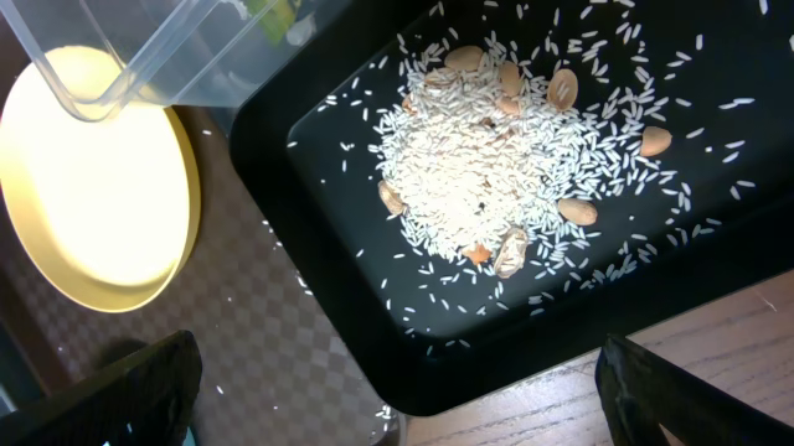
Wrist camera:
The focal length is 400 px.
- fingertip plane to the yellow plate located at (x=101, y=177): 21.2 cm.
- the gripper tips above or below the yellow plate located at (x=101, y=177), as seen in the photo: Below.
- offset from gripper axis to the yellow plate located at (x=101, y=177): Left 22.1 cm; down 2.3 cm.
